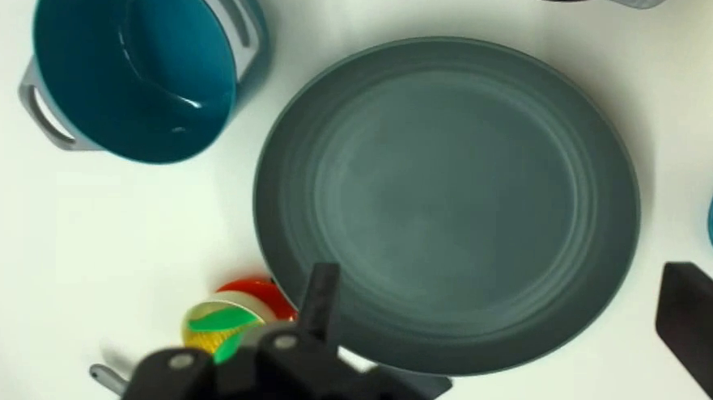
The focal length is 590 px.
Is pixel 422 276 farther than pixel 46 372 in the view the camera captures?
No

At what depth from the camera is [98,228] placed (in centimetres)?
49.8

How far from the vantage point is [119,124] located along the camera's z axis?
37.5 centimetres

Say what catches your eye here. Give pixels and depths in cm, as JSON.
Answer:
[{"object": "grey plate", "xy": [445, 181], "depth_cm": 40.5}]

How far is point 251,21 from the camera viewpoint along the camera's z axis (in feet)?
1.028

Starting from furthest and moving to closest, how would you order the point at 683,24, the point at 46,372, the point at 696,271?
the point at 46,372 > the point at 683,24 > the point at 696,271

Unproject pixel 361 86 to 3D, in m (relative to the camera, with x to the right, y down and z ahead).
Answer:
(0.003, -0.071, 0.374)

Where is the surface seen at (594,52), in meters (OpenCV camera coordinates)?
(0.147, -0.091, 0.361)

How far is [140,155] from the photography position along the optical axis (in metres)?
0.367

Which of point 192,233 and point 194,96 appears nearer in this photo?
point 194,96

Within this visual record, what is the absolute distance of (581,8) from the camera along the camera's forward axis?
0.350m

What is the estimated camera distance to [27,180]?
0.487 metres

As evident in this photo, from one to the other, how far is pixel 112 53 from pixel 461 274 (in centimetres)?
28.1

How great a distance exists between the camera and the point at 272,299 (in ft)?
1.521

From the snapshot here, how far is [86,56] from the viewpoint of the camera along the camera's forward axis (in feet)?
1.206

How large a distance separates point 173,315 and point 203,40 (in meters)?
0.255

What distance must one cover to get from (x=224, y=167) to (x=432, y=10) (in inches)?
7.53

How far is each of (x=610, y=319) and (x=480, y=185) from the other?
15.5 cm
